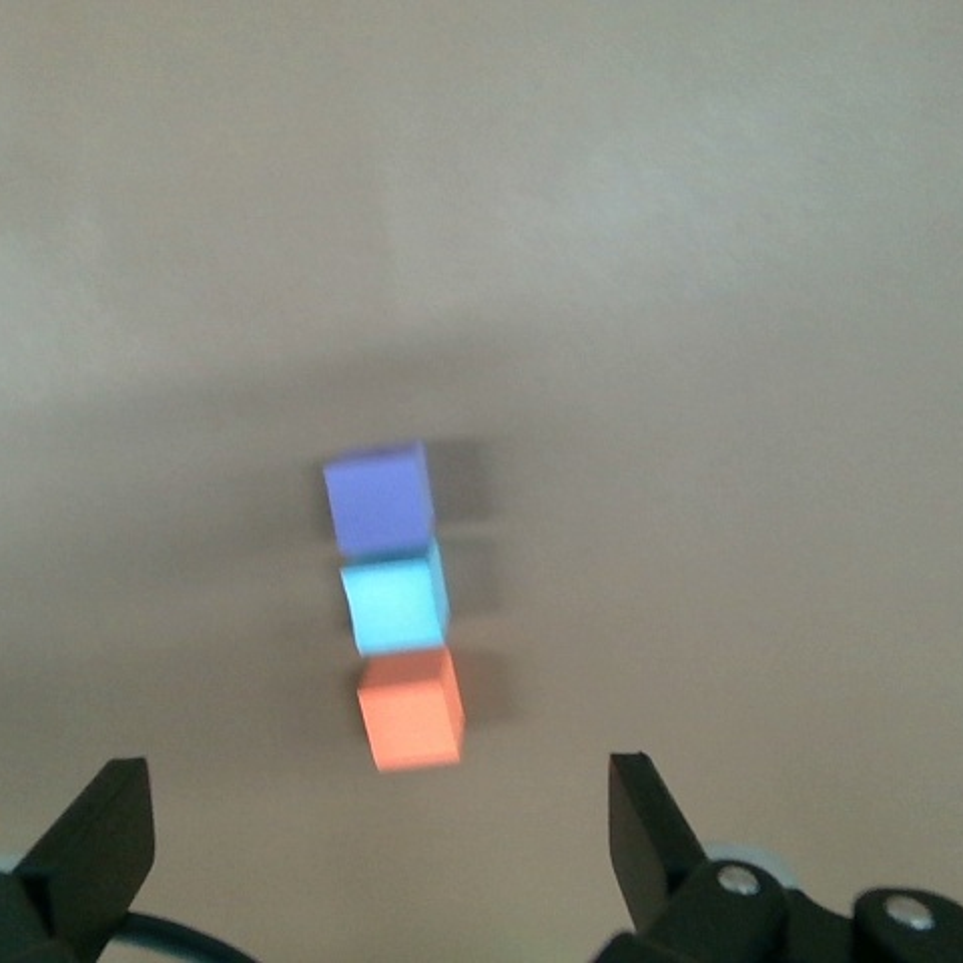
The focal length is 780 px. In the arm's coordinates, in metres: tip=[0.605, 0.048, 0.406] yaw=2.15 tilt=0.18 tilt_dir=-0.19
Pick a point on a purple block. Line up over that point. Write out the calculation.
Purple block: at (380, 490)
Where the gripper would land: (483, 429)
Error right in the image ≈ -0.064 m
Error up in the image ≈ -0.031 m
Image right, in the arm's axes = (cos(yaw), sin(yaw)) = (cos(2.15), sin(2.15)) = (-0.547, 0.837)
Image up, in the arm's axes = (-sin(yaw), cos(yaw)) = (-0.837, -0.547)
Move = error right × image right + error up × image up = -0.064 × (-0.547, 0.837) + (-0.031) × (-0.837, -0.547) = (0.061, -0.037) m
Goal = tip + move = (0.605, 0.048) + (0.061, -0.037) = (0.666, 0.011) m
Distance to move = √(0.061² + (-0.037)²) = 0.071 m
Lined up before the move (within 0.02 m)? 0.071 ≥ 0.02, so no
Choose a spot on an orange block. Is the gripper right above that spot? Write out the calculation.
Orange block: at (412, 707)
Where the gripper would land: (483, 429)
Error right in the image ≈ -0.046 m
Error up in the image ≈ -0.191 m
Image right, in the arm's axes = (cos(yaw), sin(yaw)) = (cos(2.15), sin(2.15)) = (-0.547, 0.837)
Image up, in the arm's axes = (-sin(yaw), cos(yaw)) = (-0.837, -0.547)
Move = error right × image right + error up × image up = -0.046 × (-0.547, 0.837) + (-0.191) × (-0.837, -0.547) = (0.185, 0.066) m
Goal = tip + move = (0.605, 0.048) + (0.185, 0.066) = (0.790, 0.114) m
Distance to move = √(0.185² + 0.066²) = 0.196 m
Lined up (within 0.02 m)? 0.196 ≥ 0.02, so no
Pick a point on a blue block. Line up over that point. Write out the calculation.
Blue block: at (398, 600)
Where the gripper would land: (483, 429)
Error right in the image ≈ -0.057 m
Error up in the image ≈ -0.114 m
Image right, in the arm's axes = (cos(yaw), sin(yaw)) = (cos(2.15), sin(2.15)) = (-0.547, 0.837)
Image up, in the arm's axes = (-sin(yaw), cos(yaw)) = (-0.837, -0.547)
Move = error right × image right + error up × image up = -0.057 × (-0.547, 0.837) + (-0.114) × (-0.837, -0.547) = (0.127, 0.015) m
Goal = tip + move = (0.605, 0.048) + (0.127, 0.015) = (0.732, 0.063) m
Distance to move = √(0.127² + 0.015²) = 0.128 m
Lined up before the move (within 0.02 m)? 0.128 ≥ 0.02, so no
